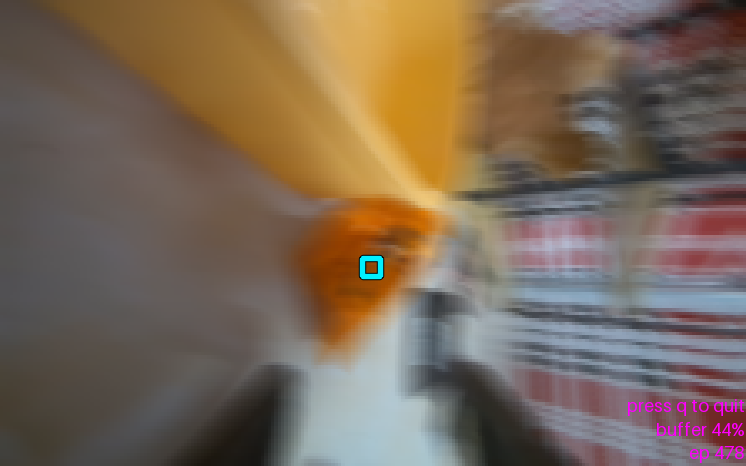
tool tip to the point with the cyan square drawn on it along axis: 0.054 m
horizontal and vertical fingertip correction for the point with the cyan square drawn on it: 0.002 m left and 0.009 m up
